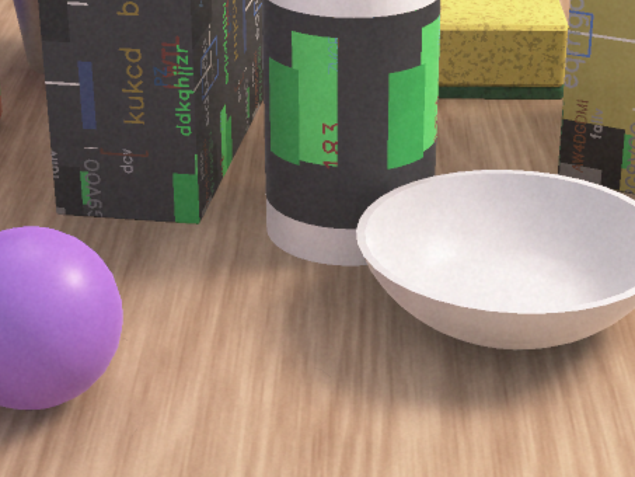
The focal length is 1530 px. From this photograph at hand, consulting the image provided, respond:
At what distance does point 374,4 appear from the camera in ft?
1.688

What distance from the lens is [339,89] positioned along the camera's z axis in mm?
528

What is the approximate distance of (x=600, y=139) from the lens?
0.608 m

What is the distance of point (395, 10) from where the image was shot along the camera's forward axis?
51.8 cm

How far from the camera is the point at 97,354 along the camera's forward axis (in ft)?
1.498

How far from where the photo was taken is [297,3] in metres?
0.520

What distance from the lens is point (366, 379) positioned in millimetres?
490

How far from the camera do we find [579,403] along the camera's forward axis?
1.564 feet

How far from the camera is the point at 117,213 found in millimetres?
592
